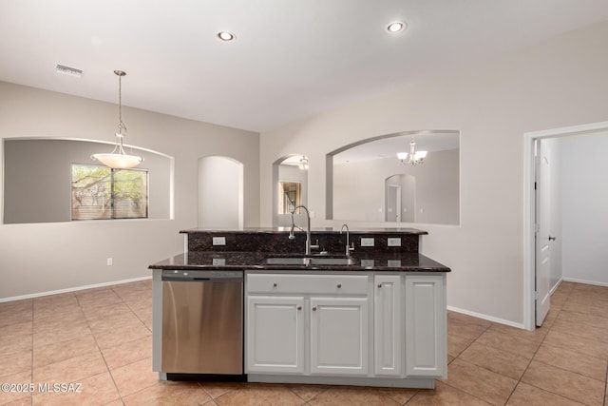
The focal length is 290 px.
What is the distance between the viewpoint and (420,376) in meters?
2.01

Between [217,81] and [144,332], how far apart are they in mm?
3128

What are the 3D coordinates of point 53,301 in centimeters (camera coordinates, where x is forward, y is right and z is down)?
(391, -343, 135)

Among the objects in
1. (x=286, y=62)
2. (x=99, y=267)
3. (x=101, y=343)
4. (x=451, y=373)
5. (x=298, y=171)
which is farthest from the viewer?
(x=298, y=171)

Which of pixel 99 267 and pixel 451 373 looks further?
pixel 99 267

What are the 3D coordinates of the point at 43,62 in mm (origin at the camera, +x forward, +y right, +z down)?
(3279, -2990, -1612)

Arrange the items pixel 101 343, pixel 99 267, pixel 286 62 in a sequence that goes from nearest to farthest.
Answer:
pixel 101 343 → pixel 286 62 → pixel 99 267

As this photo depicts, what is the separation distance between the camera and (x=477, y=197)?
3.40m

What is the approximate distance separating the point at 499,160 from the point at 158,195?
7274 millimetres

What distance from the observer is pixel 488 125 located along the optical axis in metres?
3.31

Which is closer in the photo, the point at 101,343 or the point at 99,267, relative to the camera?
the point at 101,343

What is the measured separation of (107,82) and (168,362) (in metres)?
3.64

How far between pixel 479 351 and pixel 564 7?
3048 mm

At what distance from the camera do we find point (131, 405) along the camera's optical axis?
1.91 metres

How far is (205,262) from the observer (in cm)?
221

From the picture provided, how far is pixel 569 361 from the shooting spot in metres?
2.43

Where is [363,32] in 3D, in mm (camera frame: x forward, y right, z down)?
(2713, 563, -1613)

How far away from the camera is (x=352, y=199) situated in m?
9.97

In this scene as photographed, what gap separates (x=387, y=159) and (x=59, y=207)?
837 cm

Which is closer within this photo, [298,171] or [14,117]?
[14,117]

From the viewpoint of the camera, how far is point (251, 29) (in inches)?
104

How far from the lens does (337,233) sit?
261cm

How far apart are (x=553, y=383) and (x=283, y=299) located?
83.4 inches
